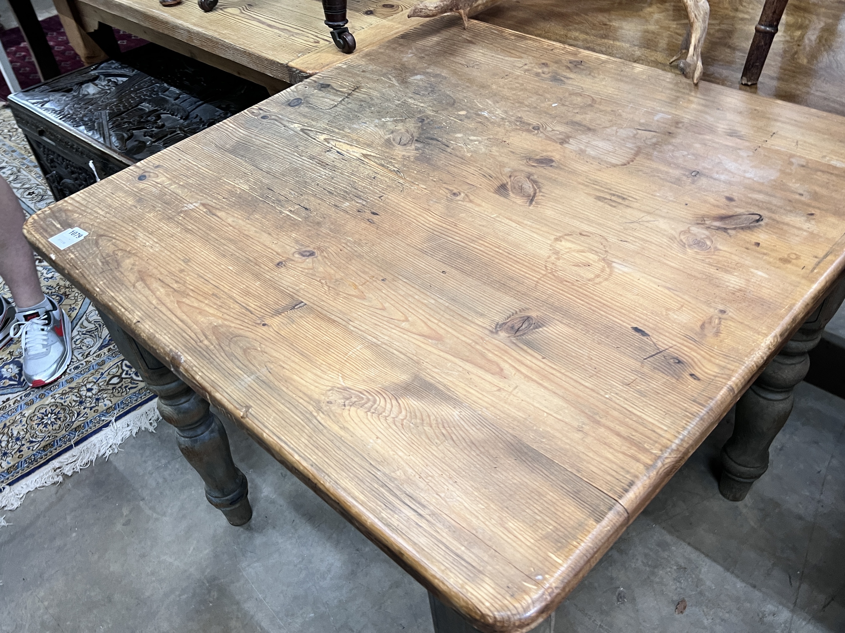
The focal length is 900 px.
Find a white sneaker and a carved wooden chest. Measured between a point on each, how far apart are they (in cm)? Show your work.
White sneaker: at (44, 343), depth: about 210.5 cm
Carved wooden chest: at (122, 112), depth: about 215.0 cm
Difference across the image: about 57.4 cm
Depth difference = 215.0 - 210.5 = 4.5 cm
Straight-line distance = sqrt(difference across the image^2 + depth difference^2) = sqrt(57.4^2 + 4.5^2) = 57.6 cm
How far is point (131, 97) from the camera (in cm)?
221.7
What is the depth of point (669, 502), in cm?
177.2
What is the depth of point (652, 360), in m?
1.110
